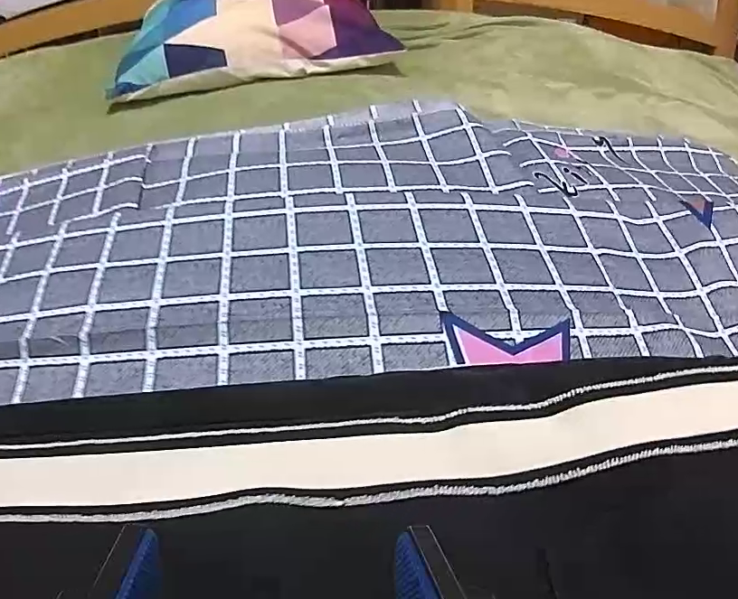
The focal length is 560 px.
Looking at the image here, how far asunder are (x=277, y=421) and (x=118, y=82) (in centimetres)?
54.2

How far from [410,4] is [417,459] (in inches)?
69.69

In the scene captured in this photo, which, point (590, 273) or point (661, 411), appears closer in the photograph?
point (661, 411)

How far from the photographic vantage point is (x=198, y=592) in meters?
0.183

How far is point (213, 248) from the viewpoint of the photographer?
0.359 meters

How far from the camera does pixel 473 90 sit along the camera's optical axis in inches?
25.40

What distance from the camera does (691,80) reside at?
843 millimetres

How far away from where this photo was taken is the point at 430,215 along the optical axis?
396 mm

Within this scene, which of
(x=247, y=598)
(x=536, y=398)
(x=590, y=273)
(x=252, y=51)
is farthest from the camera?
(x=252, y=51)

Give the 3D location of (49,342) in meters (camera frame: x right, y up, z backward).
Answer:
(-0.192, -0.021, -0.298)

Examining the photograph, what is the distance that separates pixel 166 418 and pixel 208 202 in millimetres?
218

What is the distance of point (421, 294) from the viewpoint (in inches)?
13.34

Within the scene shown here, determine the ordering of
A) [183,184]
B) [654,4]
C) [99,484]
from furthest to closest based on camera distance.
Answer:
1. [654,4]
2. [183,184]
3. [99,484]

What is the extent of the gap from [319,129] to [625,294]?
30.8 centimetres

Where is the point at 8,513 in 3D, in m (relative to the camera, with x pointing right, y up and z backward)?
(-0.169, -0.097, -0.208)

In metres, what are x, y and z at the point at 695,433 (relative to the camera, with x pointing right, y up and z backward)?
(0.166, -0.057, -0.239)

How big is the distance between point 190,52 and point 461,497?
23.76 inches

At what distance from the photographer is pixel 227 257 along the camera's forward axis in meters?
0.353

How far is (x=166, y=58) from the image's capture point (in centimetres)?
60.7

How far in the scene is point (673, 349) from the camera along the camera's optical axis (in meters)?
0.324

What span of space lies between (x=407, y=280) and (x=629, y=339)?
146 mm

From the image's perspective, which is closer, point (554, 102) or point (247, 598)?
point (247, 598)

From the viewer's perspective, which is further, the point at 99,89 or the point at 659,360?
the point at 99,89
